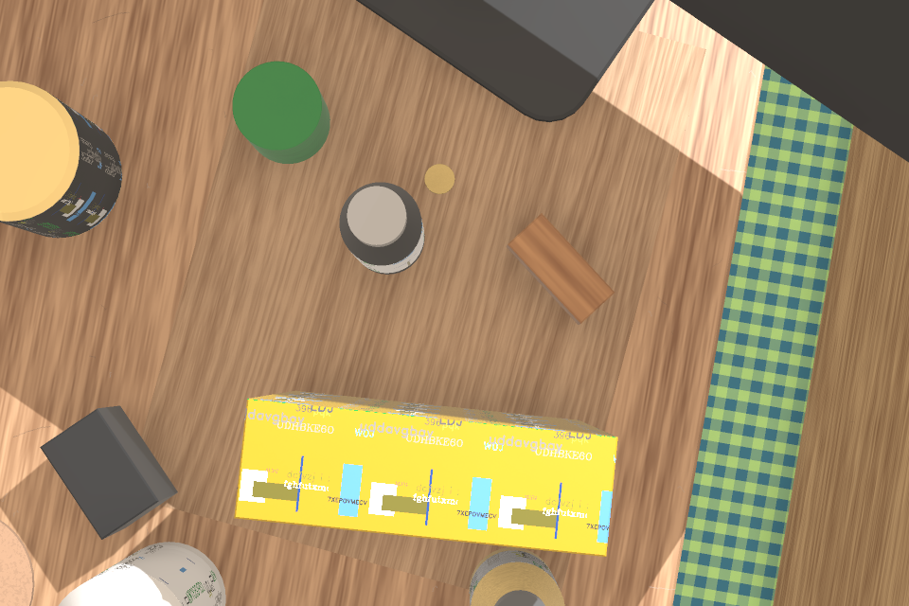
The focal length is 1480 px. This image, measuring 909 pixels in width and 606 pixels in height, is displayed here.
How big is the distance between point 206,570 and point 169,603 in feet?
0.371

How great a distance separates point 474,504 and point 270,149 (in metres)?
0.263

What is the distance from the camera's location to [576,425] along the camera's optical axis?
0.771m

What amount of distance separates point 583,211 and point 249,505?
12.22 inches

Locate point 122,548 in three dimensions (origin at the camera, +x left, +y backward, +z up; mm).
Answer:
(196, -875, -145)

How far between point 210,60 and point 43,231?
0.475 feet

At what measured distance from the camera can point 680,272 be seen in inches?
34.73

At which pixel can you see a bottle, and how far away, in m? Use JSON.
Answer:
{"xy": [383, 227], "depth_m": 0.751}

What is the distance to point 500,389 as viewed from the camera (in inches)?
34.59

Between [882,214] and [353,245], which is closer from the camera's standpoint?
[353,245]

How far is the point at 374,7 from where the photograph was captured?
878 mm

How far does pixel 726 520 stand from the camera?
1752mm

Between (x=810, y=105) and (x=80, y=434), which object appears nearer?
(x=80, y=434)

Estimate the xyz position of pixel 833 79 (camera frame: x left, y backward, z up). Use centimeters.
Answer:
(-19.1, -74.9, 11.3)

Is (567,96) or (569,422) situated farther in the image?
(567,96)

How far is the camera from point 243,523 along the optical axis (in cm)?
87.5

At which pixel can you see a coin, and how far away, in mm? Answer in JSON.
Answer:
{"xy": [439, 179], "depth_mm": 882}

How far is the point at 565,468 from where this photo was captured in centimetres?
66.8

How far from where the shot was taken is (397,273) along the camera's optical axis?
881 millimetres
